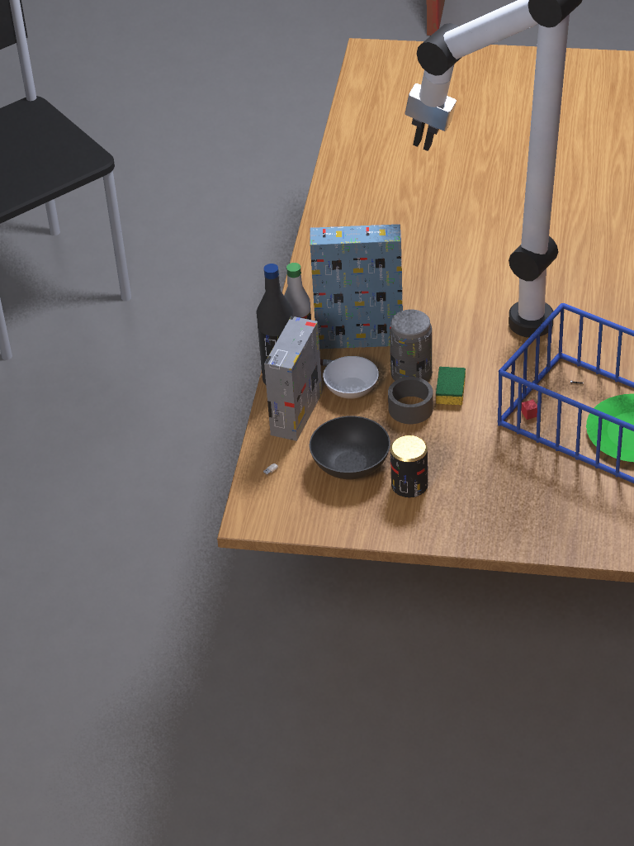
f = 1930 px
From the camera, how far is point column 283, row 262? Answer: 5.41 m from the camera.
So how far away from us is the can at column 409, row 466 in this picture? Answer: The depth is 3.81 m.
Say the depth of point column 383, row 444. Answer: I'd estimate 3.94 m.
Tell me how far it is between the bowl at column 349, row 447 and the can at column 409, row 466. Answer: Somewhere around 0.21 m.
